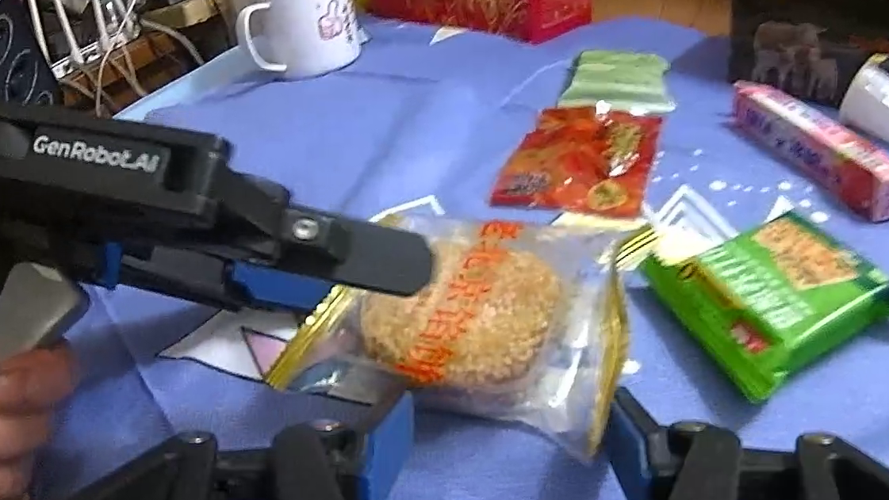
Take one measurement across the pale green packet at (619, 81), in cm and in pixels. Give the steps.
True span ≈ 5.7 cm
Endpoints: (568, 77), (666, 86)
Span in the image = sqrt((666 - 568)^2 + (86 - 77)^2) = 98 px
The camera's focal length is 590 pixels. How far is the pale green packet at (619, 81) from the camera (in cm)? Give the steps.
Distance from the camera = focal length * true span / span in the image = 590 * 5.7 / 98 = 34.3 cm
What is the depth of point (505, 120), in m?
0.335
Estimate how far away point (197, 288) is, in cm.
19.3
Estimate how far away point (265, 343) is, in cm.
20.5
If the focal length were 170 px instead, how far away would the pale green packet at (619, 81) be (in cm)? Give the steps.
Distance from the camera = focal length * true span / span in the image = 170 * 5.7 / 98 = 9.9 cm
